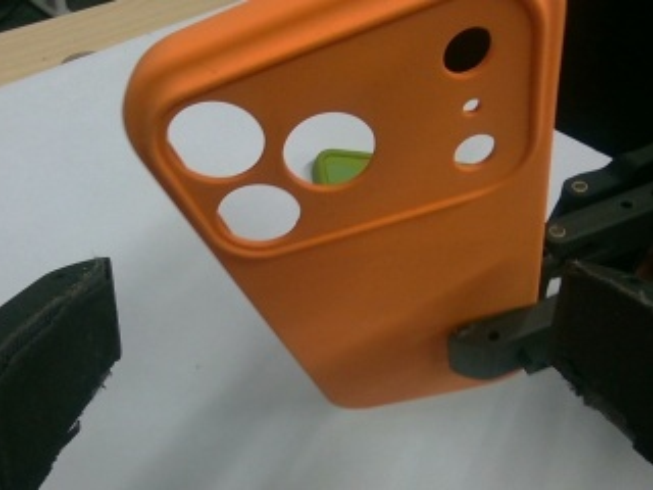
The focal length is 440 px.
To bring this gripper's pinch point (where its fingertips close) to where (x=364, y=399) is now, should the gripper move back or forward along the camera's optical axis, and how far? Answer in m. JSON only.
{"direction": "forward", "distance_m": 0.051}

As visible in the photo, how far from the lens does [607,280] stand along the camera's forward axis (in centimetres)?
7.5

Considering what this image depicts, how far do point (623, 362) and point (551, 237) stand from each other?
78 mm

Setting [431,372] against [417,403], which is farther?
[417,403]

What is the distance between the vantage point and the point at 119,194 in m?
0.263

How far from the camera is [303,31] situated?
0.071 m

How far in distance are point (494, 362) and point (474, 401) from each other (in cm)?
12.7

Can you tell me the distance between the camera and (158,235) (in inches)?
9.94

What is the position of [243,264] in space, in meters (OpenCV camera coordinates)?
(-0.019, 0.004, 0.100)

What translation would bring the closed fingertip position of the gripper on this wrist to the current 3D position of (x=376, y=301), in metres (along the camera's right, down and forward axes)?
(0.012, 0.007, 0.004)

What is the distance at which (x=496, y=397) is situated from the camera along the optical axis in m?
0.248

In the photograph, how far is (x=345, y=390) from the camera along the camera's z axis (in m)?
0.156

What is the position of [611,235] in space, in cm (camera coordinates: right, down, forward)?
(9.1, -0.3, 14.8)

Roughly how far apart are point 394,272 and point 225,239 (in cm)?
4.2

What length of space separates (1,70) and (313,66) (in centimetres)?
38.5

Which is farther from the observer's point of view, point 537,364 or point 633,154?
point 633,154

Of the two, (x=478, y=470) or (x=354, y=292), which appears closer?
(x=354, y=292)

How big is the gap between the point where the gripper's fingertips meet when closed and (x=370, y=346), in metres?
0.033

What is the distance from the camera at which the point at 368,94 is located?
0.259 feet

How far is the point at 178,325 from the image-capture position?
0.222 meters

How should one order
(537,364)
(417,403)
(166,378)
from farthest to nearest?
(417,403)
(166,378)
(537,364)

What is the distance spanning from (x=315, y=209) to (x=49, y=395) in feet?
0.191

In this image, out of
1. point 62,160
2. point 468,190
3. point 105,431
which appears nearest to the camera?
point 468,190

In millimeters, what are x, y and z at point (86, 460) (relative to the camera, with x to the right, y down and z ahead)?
(-99, 89, 175)

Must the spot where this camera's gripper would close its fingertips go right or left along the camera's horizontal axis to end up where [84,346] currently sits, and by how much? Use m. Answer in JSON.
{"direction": "left", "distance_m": 0.042}

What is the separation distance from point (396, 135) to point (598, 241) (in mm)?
99

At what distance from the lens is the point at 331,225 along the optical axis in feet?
0.319
